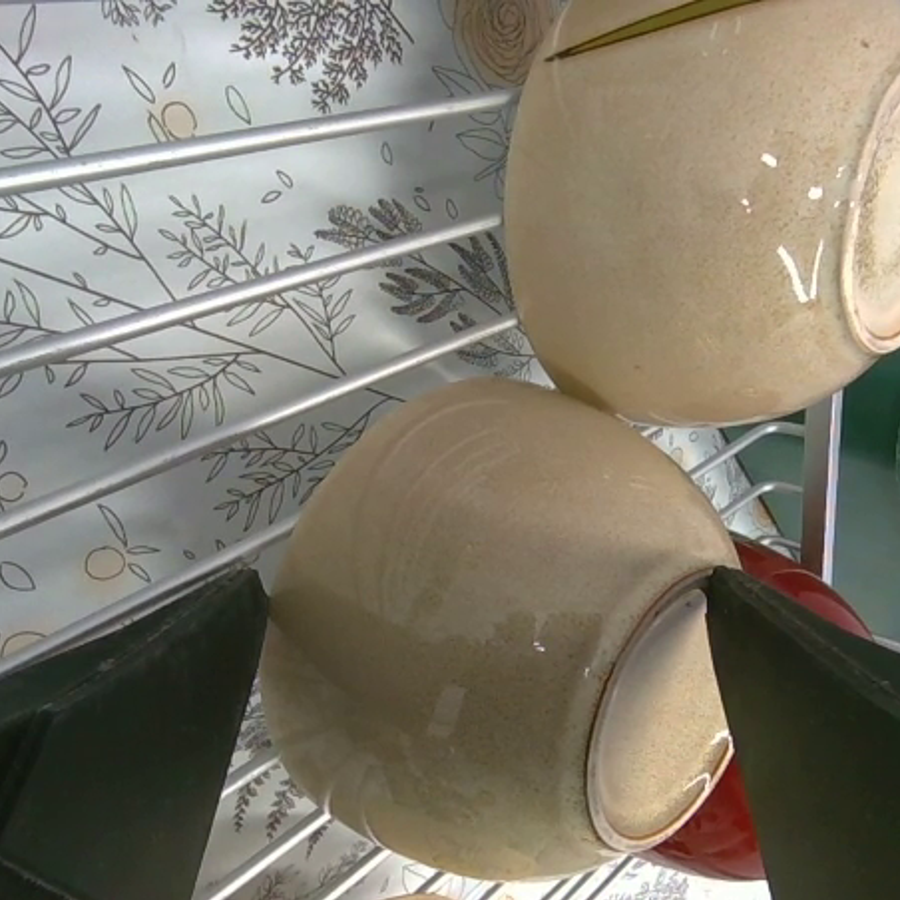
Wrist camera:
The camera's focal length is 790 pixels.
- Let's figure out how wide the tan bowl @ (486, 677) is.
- Approximately 3.2 inches
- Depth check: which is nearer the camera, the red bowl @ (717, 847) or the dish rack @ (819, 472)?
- The red bowl
